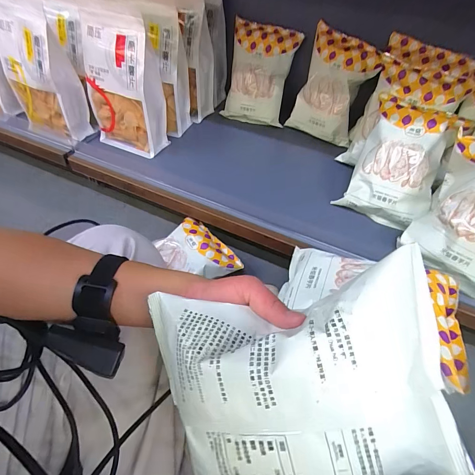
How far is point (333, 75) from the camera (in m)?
0.640
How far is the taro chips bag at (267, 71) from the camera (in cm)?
73.1
